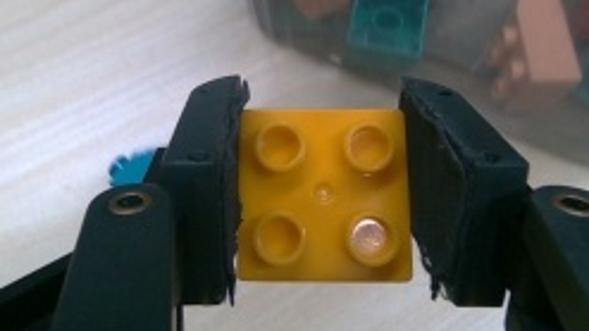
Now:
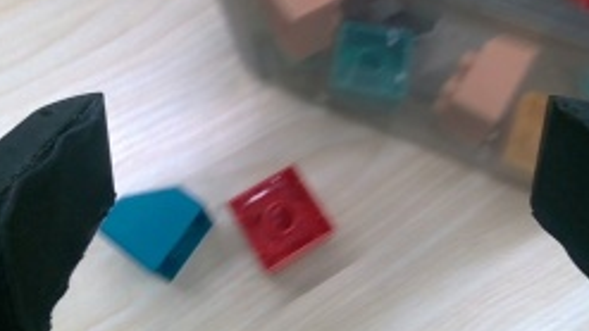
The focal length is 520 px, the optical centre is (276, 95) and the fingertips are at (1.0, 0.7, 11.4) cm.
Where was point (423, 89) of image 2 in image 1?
[435, 52]
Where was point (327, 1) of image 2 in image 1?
out of view
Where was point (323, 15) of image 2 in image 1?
out of view
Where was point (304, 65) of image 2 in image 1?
[320, 24]
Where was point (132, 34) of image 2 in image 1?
out of view
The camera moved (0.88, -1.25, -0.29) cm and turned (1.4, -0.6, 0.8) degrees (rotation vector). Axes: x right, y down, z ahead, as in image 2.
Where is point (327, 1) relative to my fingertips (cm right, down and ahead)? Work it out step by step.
Same point in image 1: out of view, so can't triangulate
Estimated depth ~ 19.1 cm
Right of the camera = (x - centre x) * depth / focal length = (327 - 276) * 19.1 / 520 = 1.9 cm
Down from the camera = (y - centre y) * depth / focal length = (1 - 95) * 19.1 / 520 = -3.5 cm
Offset = (right, down, depth) - fingertips = (1.9, -3.5, 19.1) - (1.0, 0.7, 11.4) = (0.9, -4.2, 7.7) cm
Between the fingers? no
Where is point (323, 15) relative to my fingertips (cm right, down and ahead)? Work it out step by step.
Same point in image 1: out of view, so can't triangulate
Estimated depth ~ 19.5 cm
Right of the camera = (x - centre x) * depth / focal length = (323 - 276) * 19.5 / 520 = 1.8 cm
Down from the camera = (y - centre y) * depth / focal length = (15 - 95) * 19.5 / 520 = -3.0 cm
Offset = (right, down, depth) - fingertips = (1.8, -3.0, 19.5) - (1.0, 0.7, 11.4) = (0.8, -3.7, 8.1) cm
Between the fingers? no
